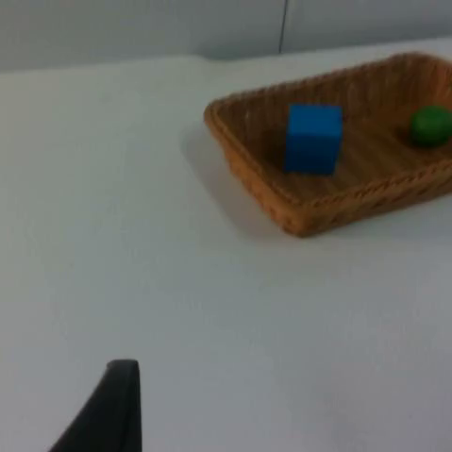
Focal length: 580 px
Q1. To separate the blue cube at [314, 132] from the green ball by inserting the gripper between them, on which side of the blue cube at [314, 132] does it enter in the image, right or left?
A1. Right.

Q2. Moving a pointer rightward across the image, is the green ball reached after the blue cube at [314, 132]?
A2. Yes.

